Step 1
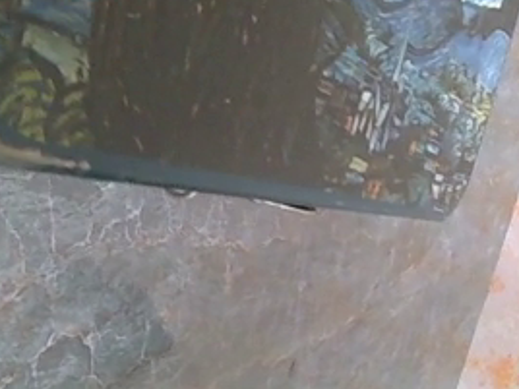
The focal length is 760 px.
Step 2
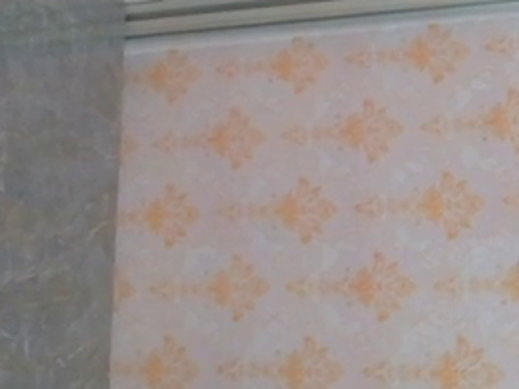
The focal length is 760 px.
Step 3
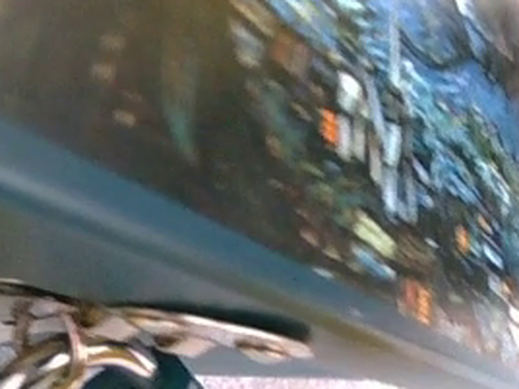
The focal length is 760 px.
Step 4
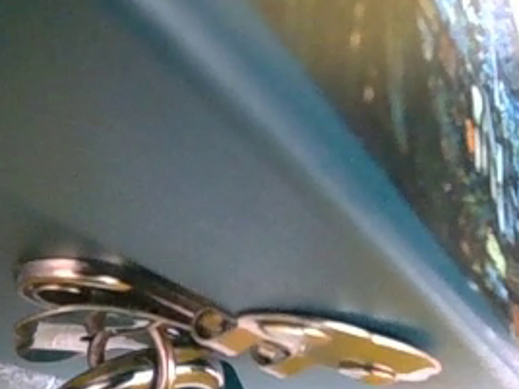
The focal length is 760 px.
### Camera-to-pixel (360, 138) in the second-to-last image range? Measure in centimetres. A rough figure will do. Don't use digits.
Seven centimetres

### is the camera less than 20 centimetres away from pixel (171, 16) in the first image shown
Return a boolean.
True

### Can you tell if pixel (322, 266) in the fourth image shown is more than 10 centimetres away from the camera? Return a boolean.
False

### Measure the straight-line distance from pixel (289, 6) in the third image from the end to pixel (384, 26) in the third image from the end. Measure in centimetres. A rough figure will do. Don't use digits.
Nine centimetres

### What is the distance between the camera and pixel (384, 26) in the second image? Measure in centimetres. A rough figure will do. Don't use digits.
Seventy-three centimetres

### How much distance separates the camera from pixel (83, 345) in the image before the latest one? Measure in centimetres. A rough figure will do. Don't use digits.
Seven centimetres

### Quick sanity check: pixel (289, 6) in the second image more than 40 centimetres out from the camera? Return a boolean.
True

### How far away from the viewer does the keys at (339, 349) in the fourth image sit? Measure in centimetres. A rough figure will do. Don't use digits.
Eight centimetres

